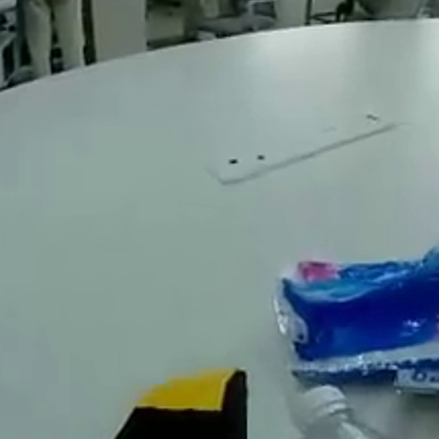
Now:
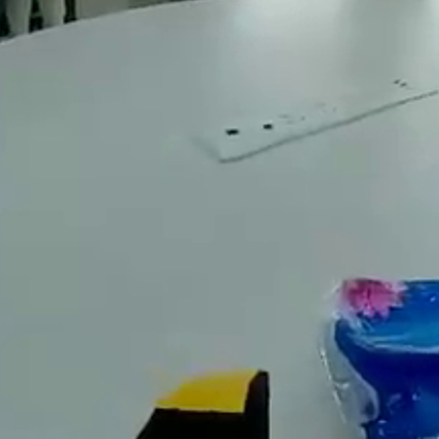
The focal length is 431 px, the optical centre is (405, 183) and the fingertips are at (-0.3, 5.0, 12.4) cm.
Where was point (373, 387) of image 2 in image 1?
[305, 322]
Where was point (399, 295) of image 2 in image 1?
[338, 272]
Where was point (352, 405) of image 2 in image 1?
[290, 336]
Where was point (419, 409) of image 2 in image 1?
[338, 340]
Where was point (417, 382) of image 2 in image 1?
[337, 322]
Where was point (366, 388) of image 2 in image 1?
[300, 323]
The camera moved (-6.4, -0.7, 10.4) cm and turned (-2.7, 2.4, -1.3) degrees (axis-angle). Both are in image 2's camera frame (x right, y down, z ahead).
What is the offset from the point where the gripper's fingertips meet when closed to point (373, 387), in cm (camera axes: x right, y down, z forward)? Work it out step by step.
In image 1: (305, 322)
Lens distortion: noticeable, but triangulation still works here
Without the rotation = (305, 322) rotated by (2.7, -2.4, 1.3) degrees = (284, 299)
Parallax in x = 284 - 373 = -89 px
Pixels from centre = 284 - 405 = -121 px
Depth = (focal length * move right - pixels from centre * move ahead) / parallax = (431 * (-6.4) - (-121) * 10.4) / (-89) = (-2758.4 - (-1258.4)) / (-89) = -1500 / (-89) = 16.9 cm
Right of the camera ~ -1.4 cm
Down from the camera ~ 8.7 cm
Offset = (right, down, depth) - fingertips = (-1.4, 8.7, 16.9) - (-0.3, 5.0, 12.4) = (-1.1, 3.7, 4.5) cm
Between the fingers? no
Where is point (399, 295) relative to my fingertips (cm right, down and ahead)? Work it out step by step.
In image 1: (338, 272)
Lens distortion: small
Without the rotation = (338, 272) rotated by (2.7, -2.4, 1.3) degrees = (318, 250)
Parallax in x = 318 - 399 = -81 px
Pixels from centre = 318 - 405 = -87 px
Depth = (focal length * move right - pixels from centre * move ahead) / parallax = (431 * (-6.4) - (-87) * 10.4) / (-81) = (-2758.4 - (-904.8)) / (-81) = -1853.6 / (-81) = 22.9 cm
Right of the camera = (x - centre x) * depth / focal length = (399 - 405) * 22.9 / 431 = -0.3 cm
Down from the camera = (y - centre y) * depth / focal length = (295 - 183) * 22.9 / 431 = 6.0 cm
Offset = (right, down, depth) - fingertips = (-0.3, 6.0, 22.9) - (-0.3, 5.0, 12.4) = (0.0, 1.0, 10.5) cm
Between the fingers? no
